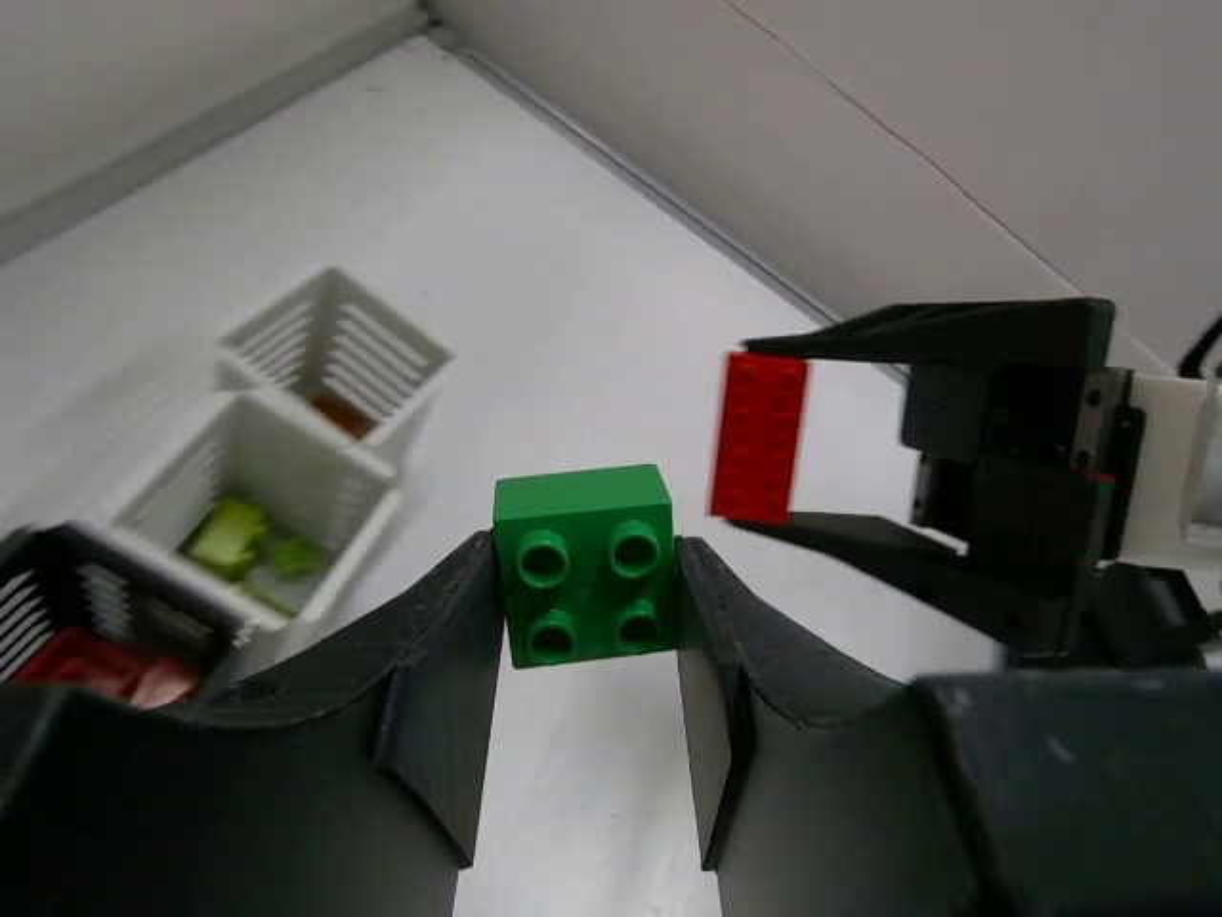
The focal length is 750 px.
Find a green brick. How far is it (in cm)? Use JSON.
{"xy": [583, 535], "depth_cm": 13.4}
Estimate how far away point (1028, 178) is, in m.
0.660
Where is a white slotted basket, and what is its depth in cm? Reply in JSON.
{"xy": [329, 339], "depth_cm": 40.3}
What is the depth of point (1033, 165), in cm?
65.1
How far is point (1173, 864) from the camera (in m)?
0.029
